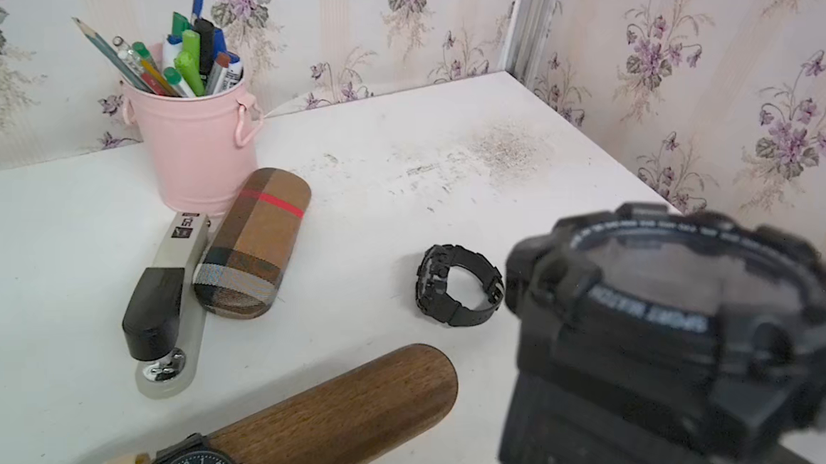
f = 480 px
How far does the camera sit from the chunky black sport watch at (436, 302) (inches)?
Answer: 16.0
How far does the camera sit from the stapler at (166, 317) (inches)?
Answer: 12.5
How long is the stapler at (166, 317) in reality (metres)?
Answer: 0.143
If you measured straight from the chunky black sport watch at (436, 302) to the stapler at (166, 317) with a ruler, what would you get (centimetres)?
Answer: 19.5
